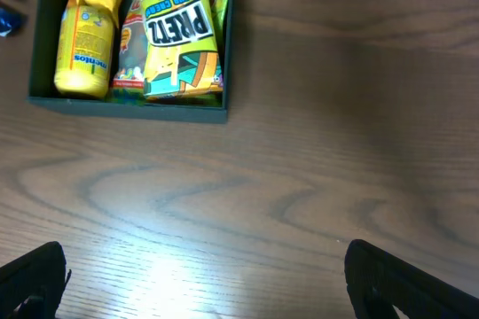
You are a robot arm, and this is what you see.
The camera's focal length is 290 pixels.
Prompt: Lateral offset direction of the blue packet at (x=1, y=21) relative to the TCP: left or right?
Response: Left.

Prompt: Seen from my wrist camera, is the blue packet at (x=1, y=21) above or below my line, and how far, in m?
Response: 0.079 m up.

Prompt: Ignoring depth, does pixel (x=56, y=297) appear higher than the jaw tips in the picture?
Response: No.

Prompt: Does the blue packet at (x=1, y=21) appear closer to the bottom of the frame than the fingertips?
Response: No.

